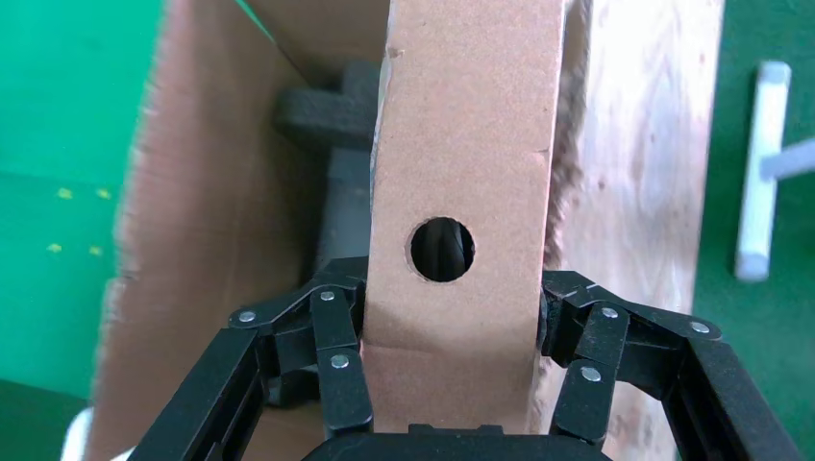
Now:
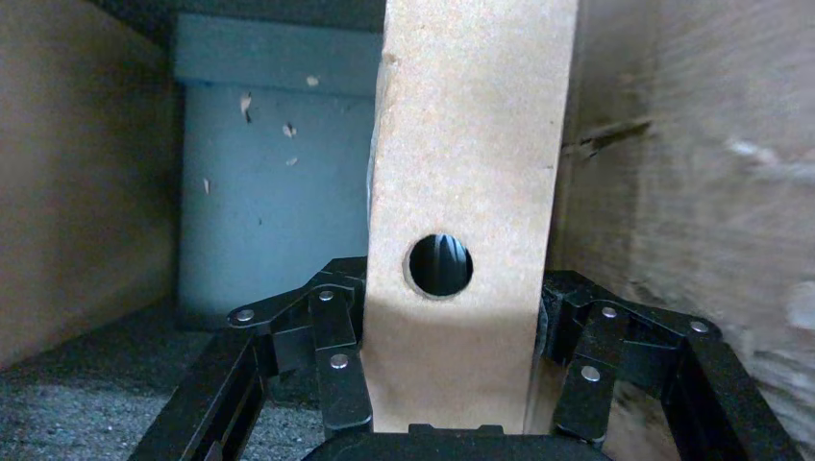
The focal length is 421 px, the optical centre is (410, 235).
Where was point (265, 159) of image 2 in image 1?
[355, 216]
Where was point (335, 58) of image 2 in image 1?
hidden
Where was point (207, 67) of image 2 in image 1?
[333, 167]
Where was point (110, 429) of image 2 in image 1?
hidden
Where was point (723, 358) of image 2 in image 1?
on the gripper
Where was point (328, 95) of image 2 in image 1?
hidden
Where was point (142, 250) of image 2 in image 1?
[278, 262]
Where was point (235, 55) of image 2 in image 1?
[348, 162]
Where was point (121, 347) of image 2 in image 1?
hidden
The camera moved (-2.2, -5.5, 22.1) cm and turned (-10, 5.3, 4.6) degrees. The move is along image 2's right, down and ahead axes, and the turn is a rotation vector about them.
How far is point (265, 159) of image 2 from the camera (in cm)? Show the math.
In image 1: (355, 216)
Lens distortion: small
Without the rotation = (355, 216) rotated by (10, -5.3, -4.6) degrees = (309, 146)
Parallax in x = 309 - 265 = 44 px
Pixels from centre = 309 - 410 = -101 px
Depth = (focal length × move right - pixels from centre × move ahead) / parallax = (421 × (-2.2) - (-101) × 22.1) / 44 = (-926.2 - (-2232.1)) / 44 = 1305.9 / 44 = 29.7 cm
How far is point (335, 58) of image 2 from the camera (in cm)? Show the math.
In image 1: hidden, so can't triangulate
Depth by eye ≈ 26.6 cm
